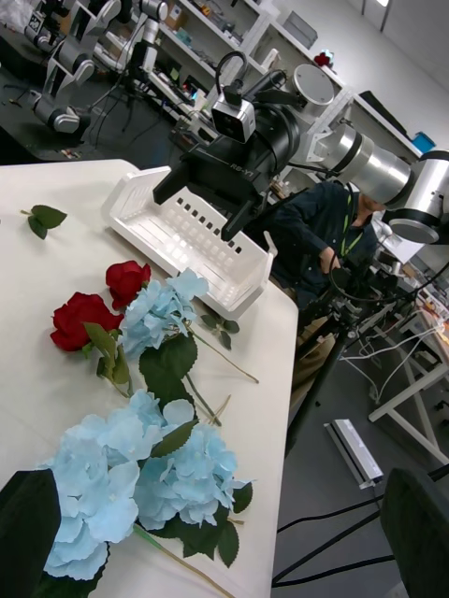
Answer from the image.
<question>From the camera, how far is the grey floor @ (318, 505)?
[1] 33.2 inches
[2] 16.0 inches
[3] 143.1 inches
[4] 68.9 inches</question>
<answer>4</answer>
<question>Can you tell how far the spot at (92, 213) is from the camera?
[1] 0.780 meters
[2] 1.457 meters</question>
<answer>1</answer>
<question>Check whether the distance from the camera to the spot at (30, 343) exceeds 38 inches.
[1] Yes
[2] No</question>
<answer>2</answer>
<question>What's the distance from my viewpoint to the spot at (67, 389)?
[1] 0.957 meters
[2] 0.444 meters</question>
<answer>2</answer>
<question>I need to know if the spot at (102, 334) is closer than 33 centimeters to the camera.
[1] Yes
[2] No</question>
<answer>2</answer>
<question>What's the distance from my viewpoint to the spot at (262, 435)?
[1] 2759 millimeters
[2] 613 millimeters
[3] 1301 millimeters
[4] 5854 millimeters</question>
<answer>2</answer>
